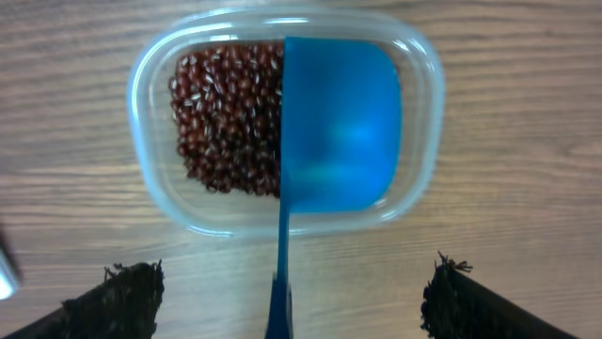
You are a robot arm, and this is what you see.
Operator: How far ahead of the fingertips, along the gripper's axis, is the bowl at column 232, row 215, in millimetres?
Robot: Roughly 143 mm.
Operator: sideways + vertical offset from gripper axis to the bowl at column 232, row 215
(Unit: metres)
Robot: 0.056 m left, 0.070 m down.
